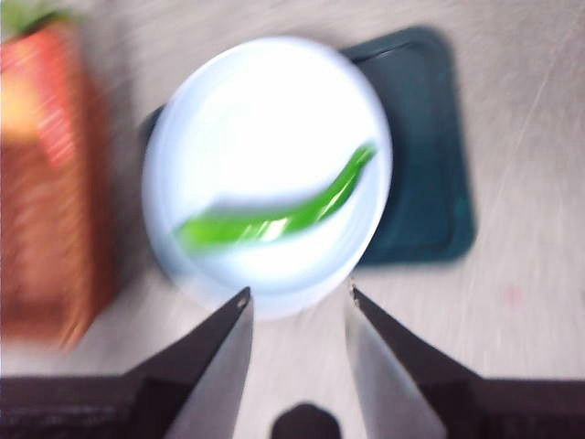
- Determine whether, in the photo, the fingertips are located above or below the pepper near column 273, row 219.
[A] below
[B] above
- [A]
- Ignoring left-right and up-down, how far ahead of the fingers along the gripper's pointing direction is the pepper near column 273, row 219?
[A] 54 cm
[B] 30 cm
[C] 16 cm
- [C]
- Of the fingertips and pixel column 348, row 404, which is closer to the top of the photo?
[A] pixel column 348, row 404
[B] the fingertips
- [B]
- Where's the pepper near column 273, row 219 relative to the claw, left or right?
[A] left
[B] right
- [A]
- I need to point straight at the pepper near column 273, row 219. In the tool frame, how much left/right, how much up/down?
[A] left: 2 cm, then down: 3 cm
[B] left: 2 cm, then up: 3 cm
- [A]
